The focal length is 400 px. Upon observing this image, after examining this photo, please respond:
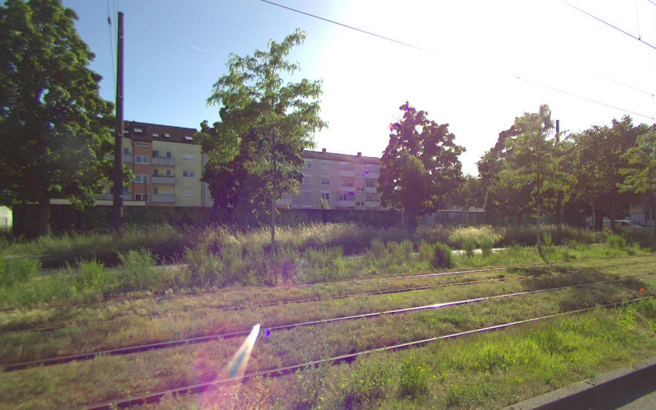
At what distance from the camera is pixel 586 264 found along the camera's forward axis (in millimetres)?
11889

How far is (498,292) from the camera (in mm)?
7519

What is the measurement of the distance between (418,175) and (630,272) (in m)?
14.2

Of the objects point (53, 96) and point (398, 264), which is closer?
point (398, 264)

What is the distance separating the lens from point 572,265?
1236 centimetres

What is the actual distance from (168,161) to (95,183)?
4126 centimetres

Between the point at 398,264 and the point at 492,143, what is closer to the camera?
the point at 398,264

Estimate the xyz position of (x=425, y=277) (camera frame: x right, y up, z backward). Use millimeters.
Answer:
(2373, -1703, -9522)

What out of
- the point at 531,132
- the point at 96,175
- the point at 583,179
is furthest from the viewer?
the point at 583,179

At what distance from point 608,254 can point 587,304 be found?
36.5ft

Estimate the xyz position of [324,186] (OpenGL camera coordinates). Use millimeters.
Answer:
(-663, 3484, -77415)

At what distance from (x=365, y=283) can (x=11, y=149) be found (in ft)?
60.4

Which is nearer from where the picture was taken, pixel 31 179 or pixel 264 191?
pixel 31 179

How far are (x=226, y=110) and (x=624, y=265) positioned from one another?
11.9 meters

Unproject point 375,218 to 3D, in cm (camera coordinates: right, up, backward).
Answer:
(429, -115, -3541)

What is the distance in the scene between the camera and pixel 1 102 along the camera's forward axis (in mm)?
18767

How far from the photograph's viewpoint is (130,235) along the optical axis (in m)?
15.9

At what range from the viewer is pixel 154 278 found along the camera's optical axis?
28.5ft

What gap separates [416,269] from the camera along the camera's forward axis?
11.2m

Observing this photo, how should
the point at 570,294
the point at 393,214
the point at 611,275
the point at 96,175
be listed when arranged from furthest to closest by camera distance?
the point at 393,214, the point at 96,175, the point at 611,275, the point at 570,294

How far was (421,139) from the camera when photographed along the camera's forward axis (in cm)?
3496

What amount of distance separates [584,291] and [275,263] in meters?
7.03

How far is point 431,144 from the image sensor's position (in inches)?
1238
